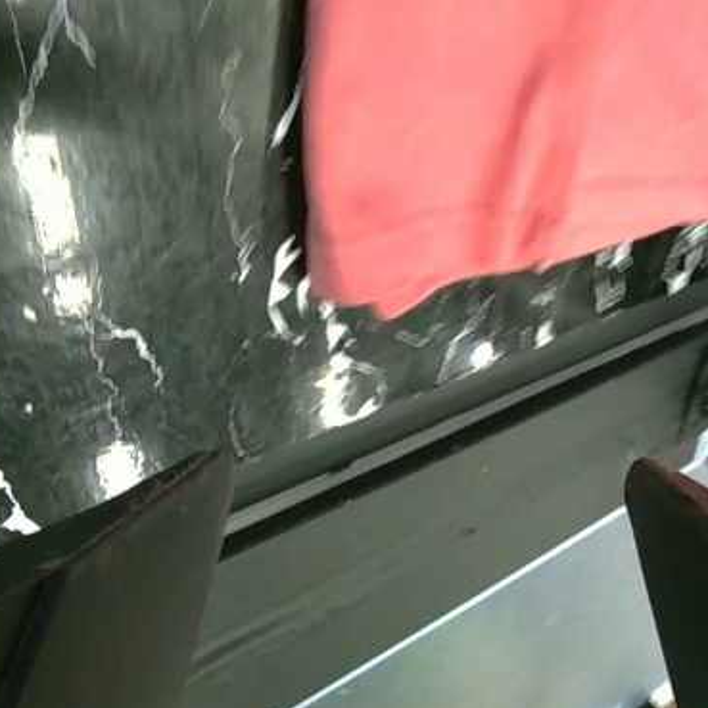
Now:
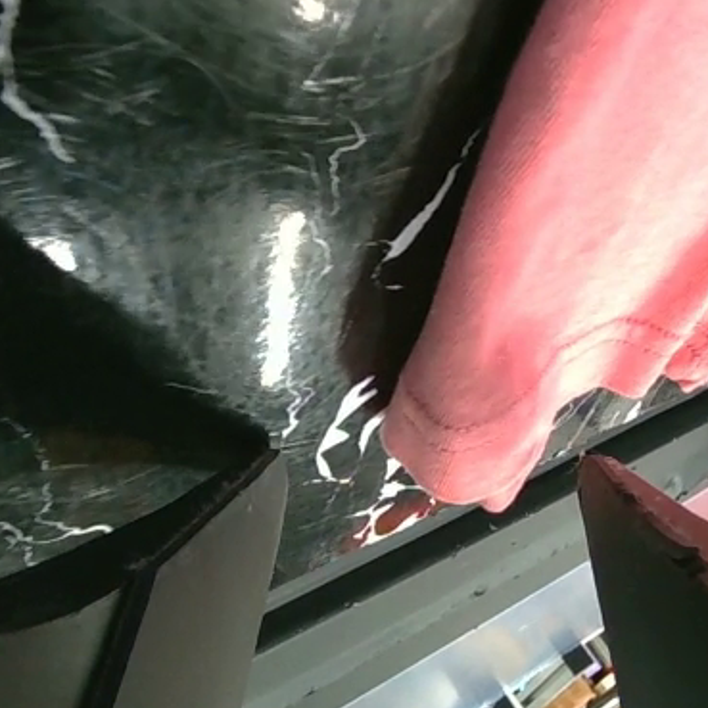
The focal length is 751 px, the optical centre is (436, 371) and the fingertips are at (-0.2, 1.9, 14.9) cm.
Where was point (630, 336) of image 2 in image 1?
[476, 221]
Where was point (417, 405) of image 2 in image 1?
[318, 240]
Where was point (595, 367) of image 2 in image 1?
[460, 246]
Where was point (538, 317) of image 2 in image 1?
[383, 182]
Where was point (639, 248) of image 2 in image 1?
[446, 143]
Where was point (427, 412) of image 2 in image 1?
[324, 240]
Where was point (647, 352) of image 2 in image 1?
[492, 231]
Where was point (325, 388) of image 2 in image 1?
[260, 243]
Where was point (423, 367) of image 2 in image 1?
[313, 212]
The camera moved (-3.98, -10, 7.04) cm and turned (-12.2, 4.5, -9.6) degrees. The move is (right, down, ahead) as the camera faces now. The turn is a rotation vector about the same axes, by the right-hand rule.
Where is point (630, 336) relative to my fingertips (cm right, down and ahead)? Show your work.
Match in image 1: (476, 221)
Lens distortion: small
With the camera's turn undone = (476, 221) rotated by (12.2, -4.5, 9.6) degrees = (458, 50)
Parallax in y = 50 - 336 = -286 px
Pixels from centre = 50 - 371 = -321 px
Depth = (focal length × move down - pixels from centre × move ahead) / parallax = (751 × (-10) - (-321) × 7.04) / (-286) = (-7510 - (-2259.84)) / (-286) = -5250.16 / (-286) = 18.4 cm
Right of the camera = (x - centre x) × depth / focal length = (630 - 436) × 18.4 / 751 = 4.8 cm
Down from the camera = (y - centre y) × depth / focal length = (336 - 371) × 18.4 / 751 = -0.9 cm
Offset = (right, down, depth) - fingertips = (4.8, -0.9, 18.4) - (-0.2, 1.9, 14.9) = (5.0, -2.8, 3.5) cm
Between the fingers? no
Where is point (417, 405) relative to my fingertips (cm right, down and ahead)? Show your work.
Match in image 1: (318, 240)
Lens distortion: small
With the camera's turn undone = (318, 240) rotated by (12.2, -4.5, 9.6) degrees = (286, 38)
Parallax in y = 38 - 405 = -367 px
Pixels from centre = 38 - 371 = -333 px
Depth = (focal length × move down - pixels from centre × move ahead) / parallax = (751 × (-10) - (-333) × 7.04) / (-367) = (-7510 - (-2344.32)) / (-367) = -5165.68 / (-367) = 14.1 cm
Right of the camera = (x - centre x) × depth / focal length = (417 - 436) × 14.1 / 751 = -0.4 cm
Down from the camera = (y - centre y) × depth / focal length = (405 - 371) × 14.1 / 751 = 0.6 cm
Offset = (right, down, depth) - fingertips = (-0.4, 0.6, 14.1) - (-0.2, 1.9, 14.9) = (-0.2, -1.3, -0.8) cm
Between the fingers? maybe
